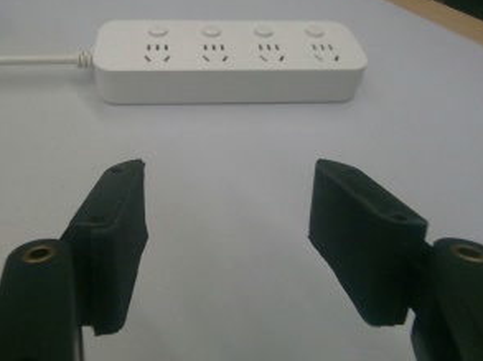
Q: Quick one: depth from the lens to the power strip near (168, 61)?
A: 253 millimetres, roughly.
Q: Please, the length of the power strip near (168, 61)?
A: Estimated 195 millimetres.
